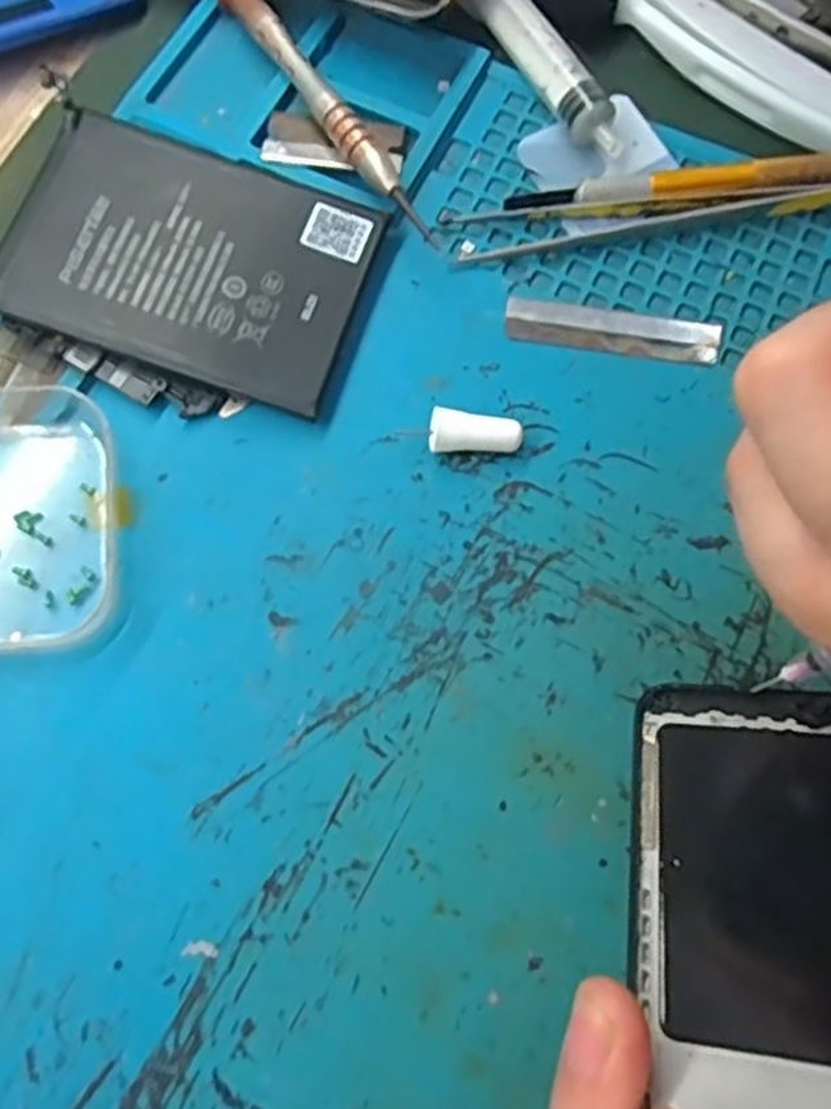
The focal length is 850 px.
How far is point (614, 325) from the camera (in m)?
0.227
